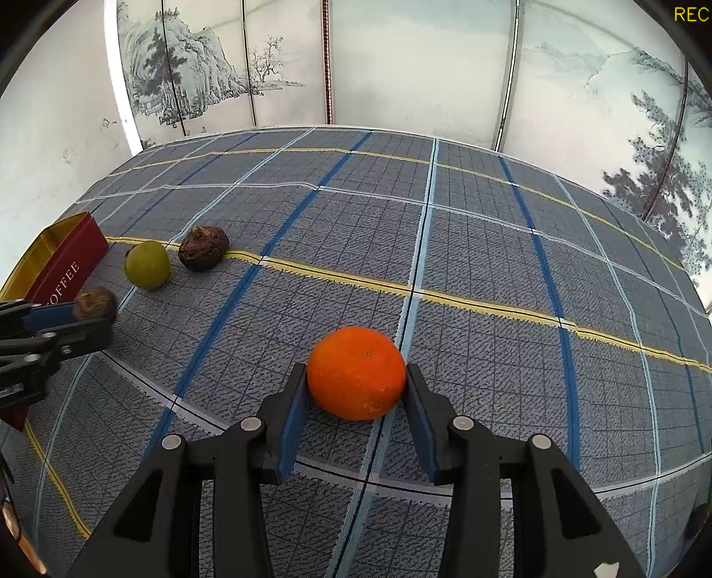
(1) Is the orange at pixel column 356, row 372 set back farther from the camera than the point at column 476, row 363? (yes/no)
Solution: no
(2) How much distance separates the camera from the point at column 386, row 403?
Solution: approx. 3.9 inches
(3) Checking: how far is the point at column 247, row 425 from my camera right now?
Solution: approx. 2.9 inches
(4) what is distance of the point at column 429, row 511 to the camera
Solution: approx. 3.4 inches
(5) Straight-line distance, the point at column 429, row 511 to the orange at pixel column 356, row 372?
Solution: approx. 2.7 inches
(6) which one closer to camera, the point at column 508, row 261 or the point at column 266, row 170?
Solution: the point at column 508, row 261
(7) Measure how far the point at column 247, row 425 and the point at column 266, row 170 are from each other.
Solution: approx. 11.6 inches
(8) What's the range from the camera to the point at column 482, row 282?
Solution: approx. 6.5 inches
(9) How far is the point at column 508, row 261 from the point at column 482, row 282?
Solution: approx. 1.5 inches
